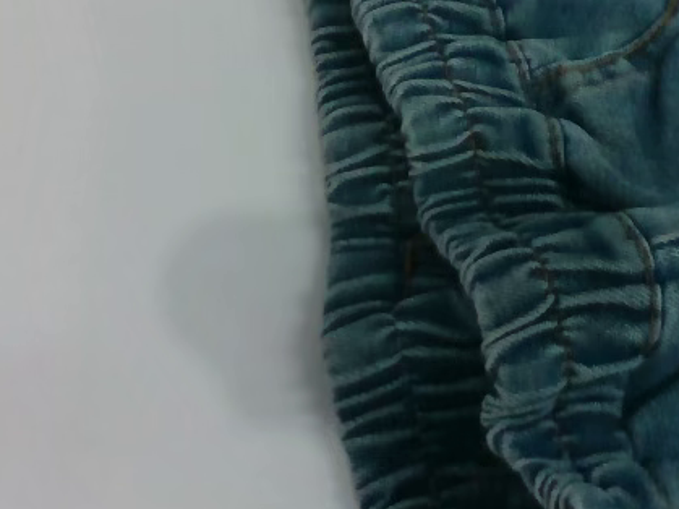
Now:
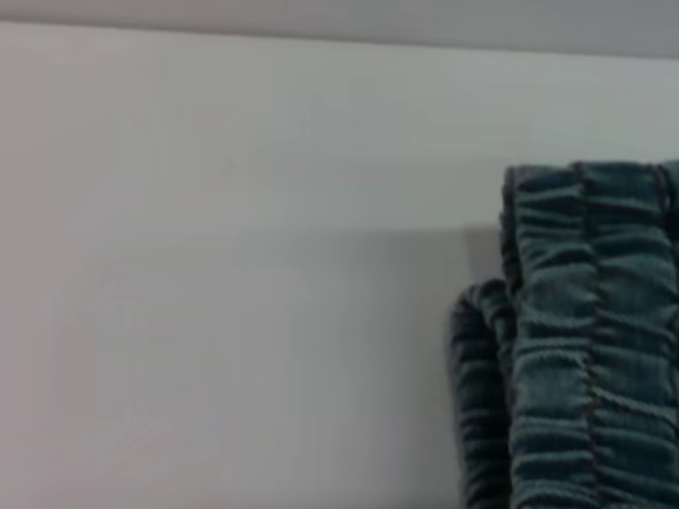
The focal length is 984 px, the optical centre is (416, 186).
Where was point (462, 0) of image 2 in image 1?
out of view
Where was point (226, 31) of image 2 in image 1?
out of view
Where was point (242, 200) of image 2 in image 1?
out of view
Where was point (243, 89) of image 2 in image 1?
out of view
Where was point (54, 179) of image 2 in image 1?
out of view
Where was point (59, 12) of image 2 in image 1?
out of view
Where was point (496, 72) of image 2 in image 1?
out of view
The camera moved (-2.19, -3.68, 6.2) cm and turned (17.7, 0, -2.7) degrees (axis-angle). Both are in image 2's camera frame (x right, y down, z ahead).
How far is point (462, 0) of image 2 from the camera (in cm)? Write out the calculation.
Match in image 1: out of view, so can't triangulate
Estimated depth ≈ 35.3 cm
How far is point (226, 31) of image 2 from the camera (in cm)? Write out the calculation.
Match in image 1: out of view, so can't triangulate
Estimated depth ≈ 35.0 cm
